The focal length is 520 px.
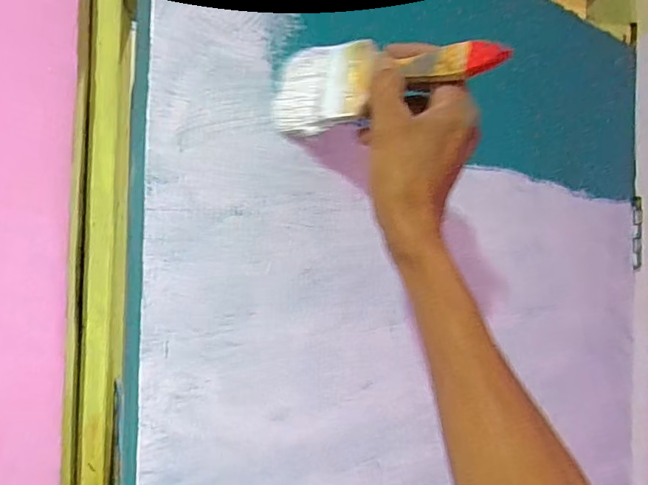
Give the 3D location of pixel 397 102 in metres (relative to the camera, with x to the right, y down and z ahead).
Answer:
(0.047, -0.090, 0.336)

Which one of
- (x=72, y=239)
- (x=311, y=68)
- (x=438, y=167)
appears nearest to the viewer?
(x=438, y=167)

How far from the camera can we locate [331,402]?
449 mm

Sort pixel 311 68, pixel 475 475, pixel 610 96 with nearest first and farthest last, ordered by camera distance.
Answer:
pixel 475 475
pixel 311 68
pixel 610 96

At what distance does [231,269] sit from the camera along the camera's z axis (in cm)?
38.8

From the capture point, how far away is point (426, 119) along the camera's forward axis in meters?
0.328

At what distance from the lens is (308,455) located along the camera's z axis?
431 mm

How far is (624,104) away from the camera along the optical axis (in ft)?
2.635

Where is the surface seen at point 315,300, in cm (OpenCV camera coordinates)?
(-0.7, 4.8, 43.8)

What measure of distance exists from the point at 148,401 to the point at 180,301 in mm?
69

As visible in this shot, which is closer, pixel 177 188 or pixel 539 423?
pixel 539 423

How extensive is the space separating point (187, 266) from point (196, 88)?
127 millimetres

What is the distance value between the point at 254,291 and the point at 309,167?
113 millimetres

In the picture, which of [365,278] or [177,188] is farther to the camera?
[365,278]

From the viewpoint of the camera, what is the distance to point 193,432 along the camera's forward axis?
36.9 cm

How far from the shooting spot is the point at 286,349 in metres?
0.420

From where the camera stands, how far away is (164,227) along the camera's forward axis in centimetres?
35.8

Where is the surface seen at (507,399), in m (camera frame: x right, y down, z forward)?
(0.105, 0.090, 0.300)

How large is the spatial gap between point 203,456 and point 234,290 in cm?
11.9

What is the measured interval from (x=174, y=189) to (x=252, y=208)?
0.062 meters

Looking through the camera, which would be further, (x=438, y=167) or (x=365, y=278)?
(x=365, y=278)

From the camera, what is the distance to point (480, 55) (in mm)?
315
